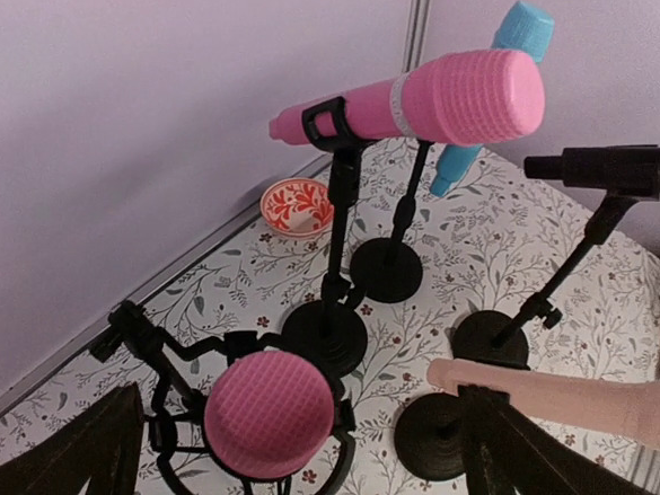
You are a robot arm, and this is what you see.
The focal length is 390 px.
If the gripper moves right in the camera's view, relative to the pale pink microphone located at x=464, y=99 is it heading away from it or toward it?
toward it

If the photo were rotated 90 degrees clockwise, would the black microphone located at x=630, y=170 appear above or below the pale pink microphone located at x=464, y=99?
below

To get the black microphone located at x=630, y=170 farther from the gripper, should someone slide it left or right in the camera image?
right

